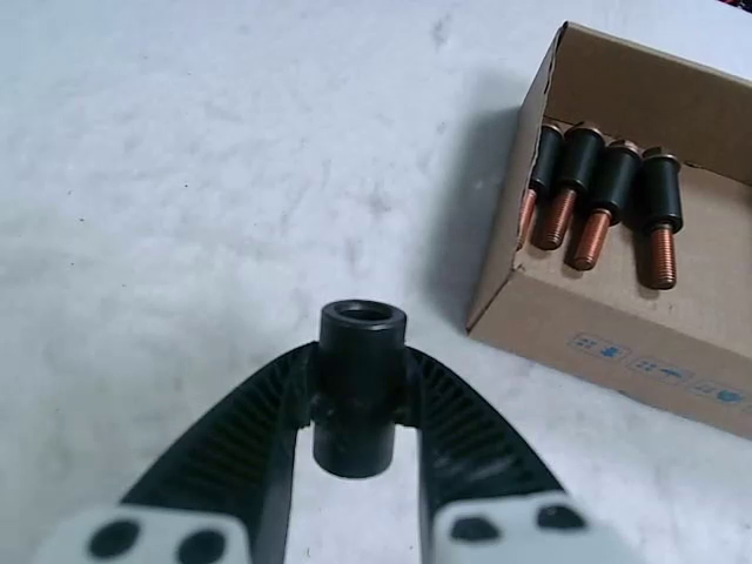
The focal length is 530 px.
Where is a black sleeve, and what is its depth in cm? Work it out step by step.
Pixel: (358, 376)
Edges: (364, 300), (364, 477)
Span in pixels = 477 - 300 = 177 px
Actual span ≈ 4.4 cm
Depth = focal length * actual span / span in pixels = 530 * 4.4 / 177 = 13.2 cm
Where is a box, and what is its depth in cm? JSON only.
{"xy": [589, 323], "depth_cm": 17.8}
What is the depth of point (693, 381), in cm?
18.7
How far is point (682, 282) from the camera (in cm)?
23.9
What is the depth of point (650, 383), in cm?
19.6
